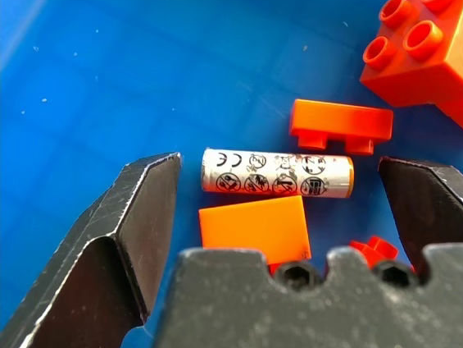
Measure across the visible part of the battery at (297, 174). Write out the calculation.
Actual size: about 4.7 cm
Opposite edges: (201, 169), (353, 178)
Apparent size = sqrt((353 - 201)^2 + (178 - 169)^2) = 152 px
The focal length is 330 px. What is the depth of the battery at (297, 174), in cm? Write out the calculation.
Distance from the camera = focal length * actual size / apparent size = 330 * 4.7 / 152 = 10.2 cm
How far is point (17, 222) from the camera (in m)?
0.105
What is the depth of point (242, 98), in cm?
11.6
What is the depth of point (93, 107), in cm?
11.2
